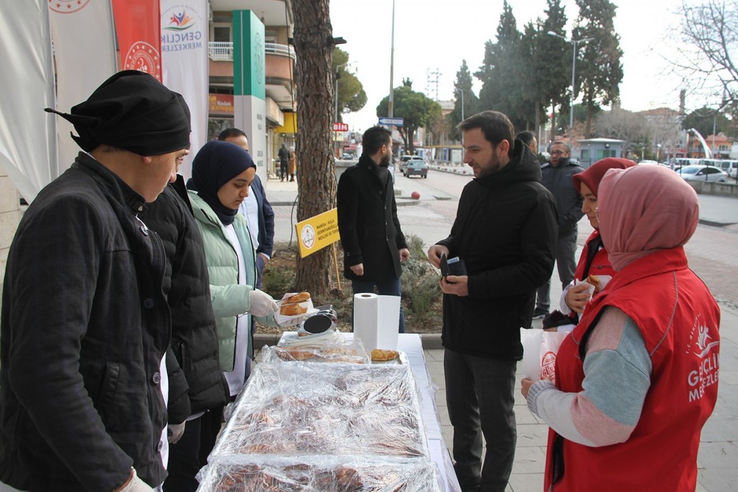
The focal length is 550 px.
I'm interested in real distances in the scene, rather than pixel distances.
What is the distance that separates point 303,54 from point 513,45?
52.5 meters

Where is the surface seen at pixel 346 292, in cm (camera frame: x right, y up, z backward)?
(-28, -59, -700)

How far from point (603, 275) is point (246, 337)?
169 centimetres

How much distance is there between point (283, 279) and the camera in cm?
690

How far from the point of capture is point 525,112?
174 ft

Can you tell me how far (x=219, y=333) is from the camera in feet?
8.26

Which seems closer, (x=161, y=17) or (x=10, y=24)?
(x=10, y=24)

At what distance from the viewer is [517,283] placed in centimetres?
264

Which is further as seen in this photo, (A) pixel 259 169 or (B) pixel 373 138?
(A) pixel 259 169

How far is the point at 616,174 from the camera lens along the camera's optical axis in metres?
1.66

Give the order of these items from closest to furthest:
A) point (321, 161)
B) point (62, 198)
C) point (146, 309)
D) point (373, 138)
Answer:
1. point (62, 198)
2. point (146, 309)
3. point (373, 138)
4. point (321, 161)

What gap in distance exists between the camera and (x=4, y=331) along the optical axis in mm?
1276

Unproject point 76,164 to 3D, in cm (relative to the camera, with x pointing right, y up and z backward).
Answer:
(-73, 21, -139)

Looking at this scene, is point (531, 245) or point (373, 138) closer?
point (531, 245)

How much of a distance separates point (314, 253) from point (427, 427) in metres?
4.63

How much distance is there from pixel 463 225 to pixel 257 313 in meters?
1.18

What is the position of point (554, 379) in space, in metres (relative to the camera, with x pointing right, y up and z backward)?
(0.63, -0.45, -1.85)

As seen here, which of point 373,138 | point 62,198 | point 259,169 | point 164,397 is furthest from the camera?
point 259,169

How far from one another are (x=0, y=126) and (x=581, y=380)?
3178 mm

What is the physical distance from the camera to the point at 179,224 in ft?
6.26

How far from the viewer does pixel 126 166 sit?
4.65 ft

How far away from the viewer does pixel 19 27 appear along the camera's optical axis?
304 cm

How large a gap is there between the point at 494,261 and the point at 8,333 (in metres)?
2.06
